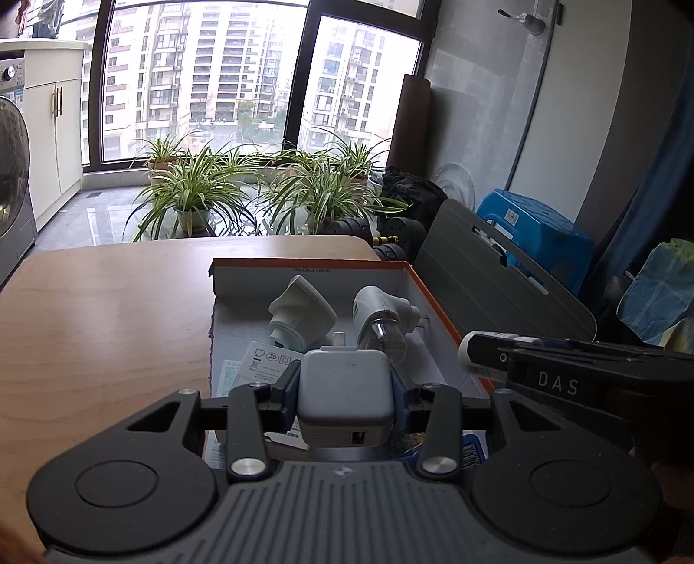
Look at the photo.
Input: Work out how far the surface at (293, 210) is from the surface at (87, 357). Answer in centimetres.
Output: 104.3 centimetres or so.
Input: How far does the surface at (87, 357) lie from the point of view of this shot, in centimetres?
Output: That's 23.8 centimetres.
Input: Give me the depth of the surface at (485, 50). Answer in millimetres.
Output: Looks like 1110 millimetres.
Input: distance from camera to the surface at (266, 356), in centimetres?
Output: About 21.8 centimetres.
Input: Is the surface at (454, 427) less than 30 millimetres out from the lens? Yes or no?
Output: no
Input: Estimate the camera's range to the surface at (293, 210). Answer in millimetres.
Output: Its depth is about 1203 millimetres.
